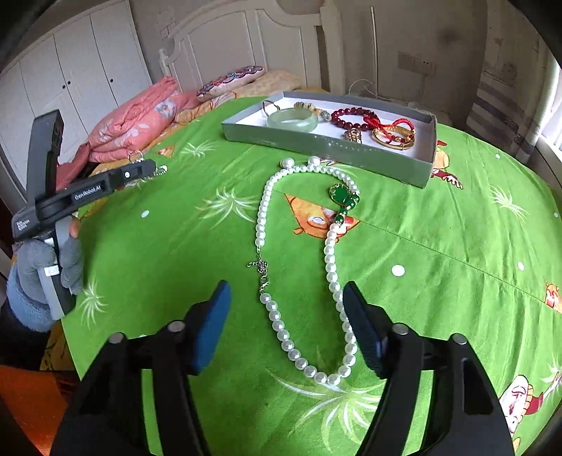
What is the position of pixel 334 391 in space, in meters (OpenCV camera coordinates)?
(0.030, 0.093, 0.098)

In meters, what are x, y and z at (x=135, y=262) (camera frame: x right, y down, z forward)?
(-0.153, 0.032, 0.184)

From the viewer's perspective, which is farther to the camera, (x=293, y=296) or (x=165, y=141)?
(x=165, y=141)

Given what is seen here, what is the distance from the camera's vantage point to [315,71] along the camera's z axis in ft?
2.81

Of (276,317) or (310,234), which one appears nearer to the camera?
(276,317)

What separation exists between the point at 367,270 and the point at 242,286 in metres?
0.09

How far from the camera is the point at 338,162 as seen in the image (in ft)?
0.76

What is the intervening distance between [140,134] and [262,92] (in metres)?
0.63

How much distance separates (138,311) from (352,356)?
6.80 inches

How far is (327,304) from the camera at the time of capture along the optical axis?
135mm

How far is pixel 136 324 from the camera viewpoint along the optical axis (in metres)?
0.14

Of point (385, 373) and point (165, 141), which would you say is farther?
point (165, 141)

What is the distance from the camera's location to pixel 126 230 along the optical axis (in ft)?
0.72

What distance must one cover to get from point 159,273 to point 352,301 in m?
0.16

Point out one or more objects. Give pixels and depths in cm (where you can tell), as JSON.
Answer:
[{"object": "pearl necklace", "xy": [330, 260]}, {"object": "green pendant", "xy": [342, 196], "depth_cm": 19.0}, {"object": "pale green bangle", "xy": [292, 119]}, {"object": "folded pink quilt", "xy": [134, 119], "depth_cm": 77.9}, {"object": "red bead bracelet", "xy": [351, 116]}, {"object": "gold bangle", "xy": [393, 139]}]

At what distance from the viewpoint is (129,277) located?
0.570ft

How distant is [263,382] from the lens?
4.26 inches

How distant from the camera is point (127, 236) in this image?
212 millimetres
